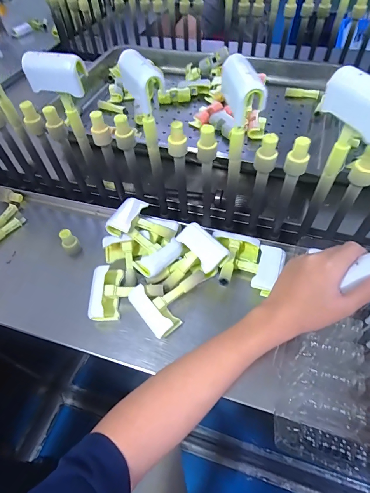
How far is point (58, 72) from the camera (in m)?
0.338
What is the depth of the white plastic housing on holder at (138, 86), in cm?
32.3
